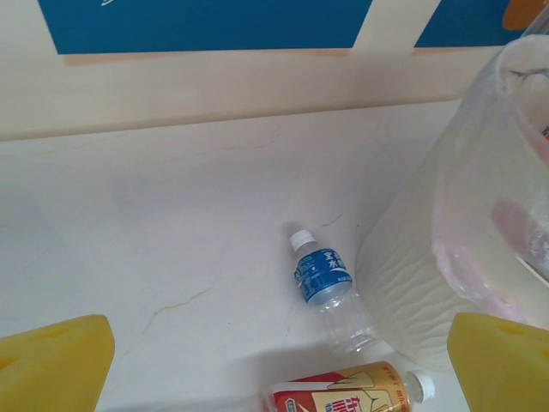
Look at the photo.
<question>Using top-left origin pixel coordinates, which of the orange-labelled bottle located at column 343, row 397 or the white cap located at column 301, row 239 has the minimum vertical coordinate?</question>
<answer>the white cap</answer>
<question>Suppose the orange-labelled bottle located at column 343, row 397 stays put and the gripper edges right from the camera's view. Does the gap between them shrink?</question>
<answer>yes</answer>
<question>If the robot collected items in top-down order as shown in the photo, which of the white cap located at column 301, row 239 or the orange-labelled bottle located at column 343, row 397 would be collected earlier?</question>
<answer>the white cap</answer>
